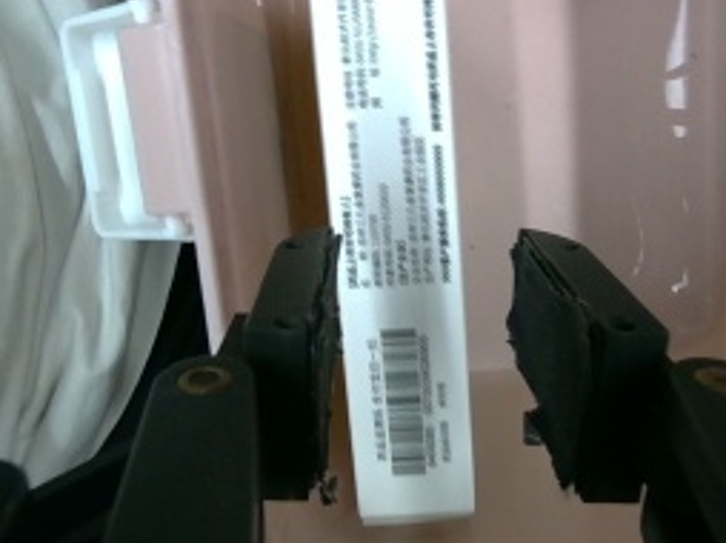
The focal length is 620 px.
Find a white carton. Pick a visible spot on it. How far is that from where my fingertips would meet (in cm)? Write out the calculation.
Where the fingertips would meet: pixel (419, 287), depth ≈ 11.2 cm
White carton: pixel (387, 184), depth ≈ 13.4 cm
Forward = object depth - fingertip depth = 13.4 - 11.2 = 2.2 cm
Right of the fingertips ≈ -0.5 cm
Down from the fingertips ≈ -2.1 cm
Total distance = √(forward² + right² + down²) = √(2.2² + (-0.5)² + (-2.1)²) = 3.1 cm
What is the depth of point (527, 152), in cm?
22.6
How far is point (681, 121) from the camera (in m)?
0.22
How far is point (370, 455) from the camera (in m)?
0.15
